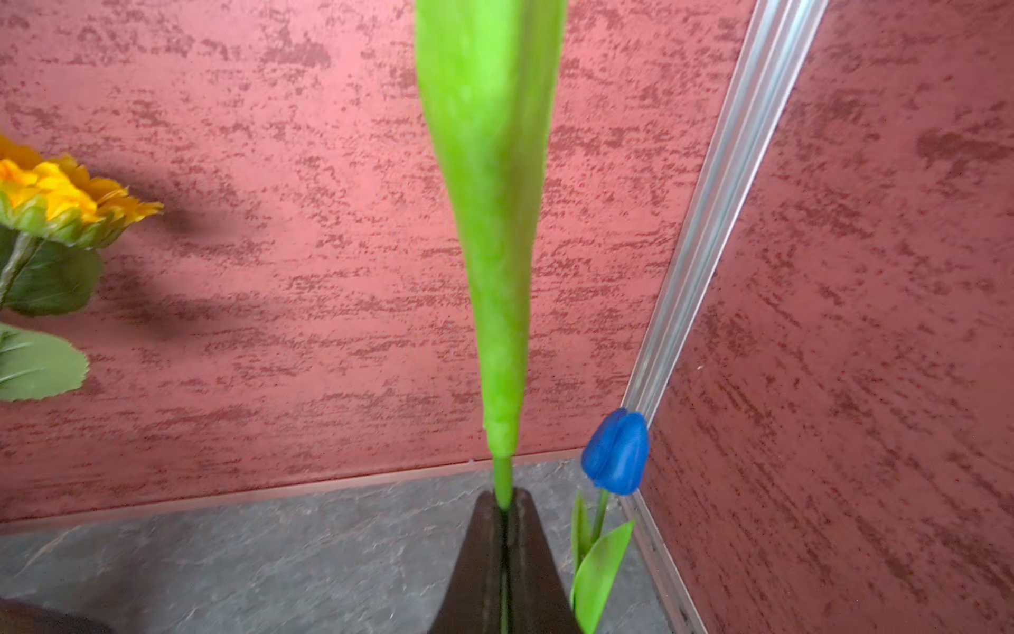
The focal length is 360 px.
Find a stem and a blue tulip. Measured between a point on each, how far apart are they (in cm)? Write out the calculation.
Stem: at (501, 463), depth: about 8.4 cm
Blue tulip: at (614, 458), depth: about 18.9 cm
Gap in the image plane: about 7.2 cm
Depth gap = 18.9 - 8.4 = 10.5 cm
Total distance = sqrt(gap in the image plane^2 + depth gap^2) = sqrt(7.2^2 + 10.5^2) = 12.7 cm
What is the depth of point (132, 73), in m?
0.235
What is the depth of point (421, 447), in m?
0.505
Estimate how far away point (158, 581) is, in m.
0.386
